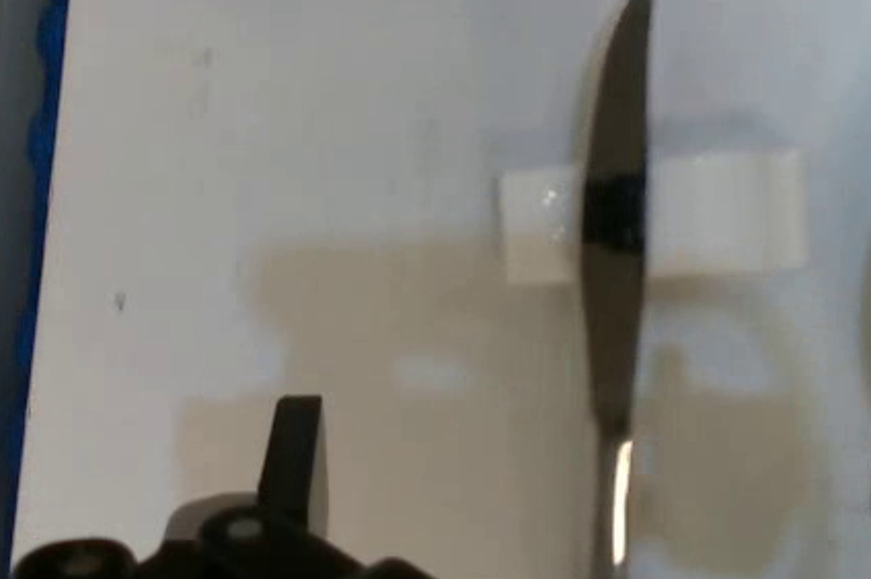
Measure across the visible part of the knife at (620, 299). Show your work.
True size ≈ 1.5 cm
Edge pixels: (582, 298), (642, 300)
Apparent size = √((642 − 582)² + (300 − 298)²) = 60 px
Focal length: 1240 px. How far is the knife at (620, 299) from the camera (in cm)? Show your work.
Distance from the camera = focal length × true size / apparent size = 1240 × 1.5 / 60 = 31.0 cm
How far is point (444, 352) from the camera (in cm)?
34.7
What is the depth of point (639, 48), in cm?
32.9
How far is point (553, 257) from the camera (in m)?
0.331
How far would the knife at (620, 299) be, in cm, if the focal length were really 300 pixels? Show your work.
Distance from the camera = focal length × true size / apparent size = 300 × 1.5 / 60 = 7.5 cm
